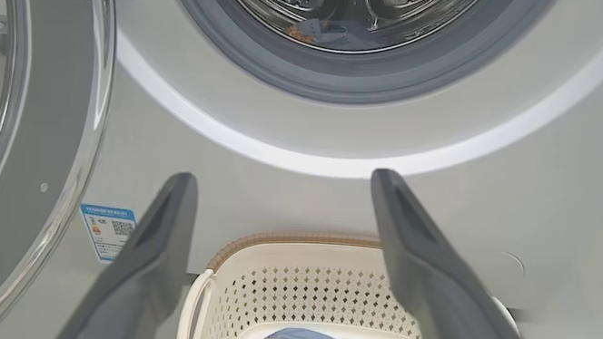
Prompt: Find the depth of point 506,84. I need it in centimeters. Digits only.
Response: 39.6

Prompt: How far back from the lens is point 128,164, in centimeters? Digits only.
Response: 45.6

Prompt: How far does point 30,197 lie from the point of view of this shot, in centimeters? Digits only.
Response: 23.2

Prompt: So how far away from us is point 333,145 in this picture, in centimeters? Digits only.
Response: 45.4

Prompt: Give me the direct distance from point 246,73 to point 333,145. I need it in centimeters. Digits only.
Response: 11.5

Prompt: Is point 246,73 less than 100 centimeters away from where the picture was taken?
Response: Yes.

